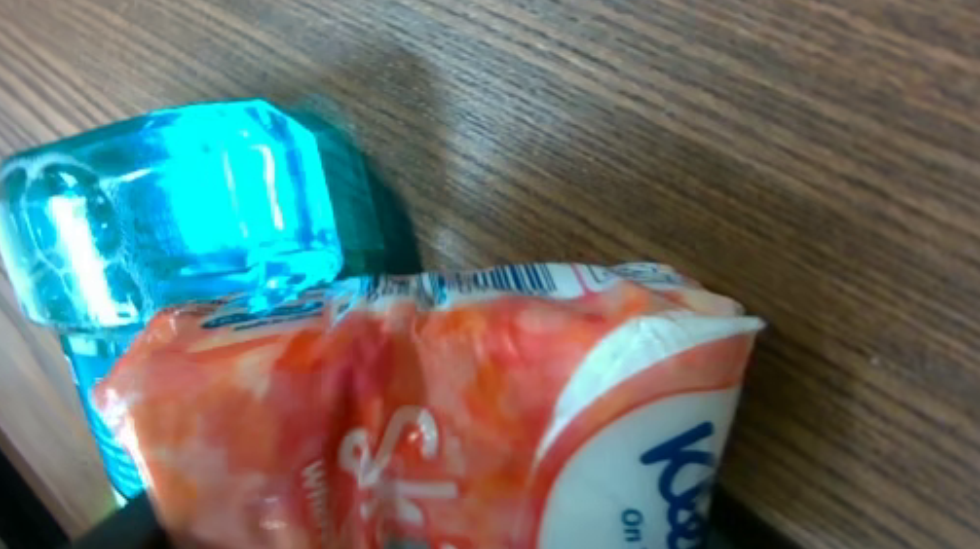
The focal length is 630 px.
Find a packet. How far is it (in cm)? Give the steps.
Pixel: (431, 423)
Opposite edges: (106, 419), (731, 419)
Span in the image = 731 − 106 = 625 px
Real span ≈ 6.5 cm
Distance = focal length × real span ÷ span in the image = 630 × 6.5 ÷ 625 = 6.6 cm
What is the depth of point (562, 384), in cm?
6.3
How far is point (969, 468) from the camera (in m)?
0.072
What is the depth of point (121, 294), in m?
0.103
